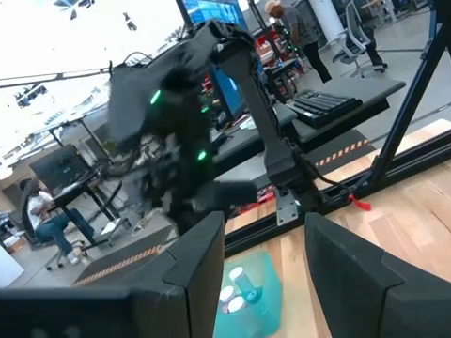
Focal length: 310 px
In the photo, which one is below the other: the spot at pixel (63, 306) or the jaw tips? The spot at pixel (63, 306).
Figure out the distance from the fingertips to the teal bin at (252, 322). About 15 inches.
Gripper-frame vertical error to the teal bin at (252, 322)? 12 inches down.
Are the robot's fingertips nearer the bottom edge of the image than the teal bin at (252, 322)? No.
